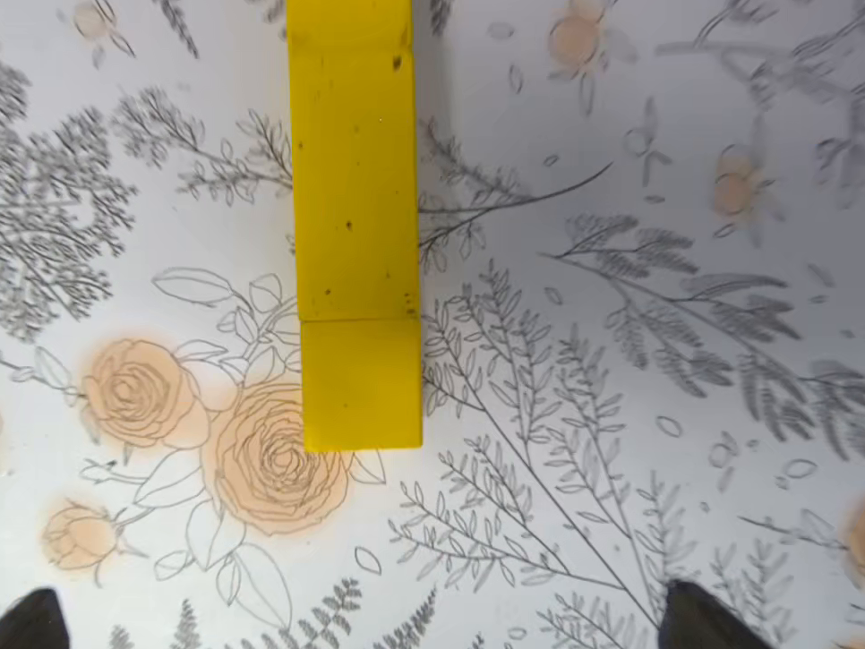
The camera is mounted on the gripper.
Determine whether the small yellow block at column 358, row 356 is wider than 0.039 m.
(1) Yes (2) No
(2)

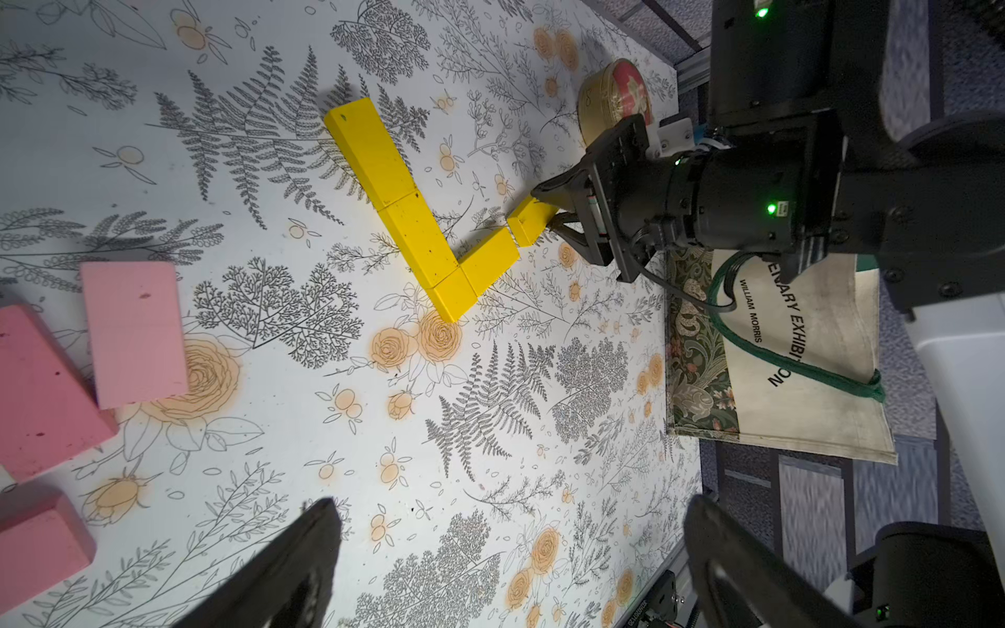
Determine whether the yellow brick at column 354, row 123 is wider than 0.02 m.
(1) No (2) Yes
(2)

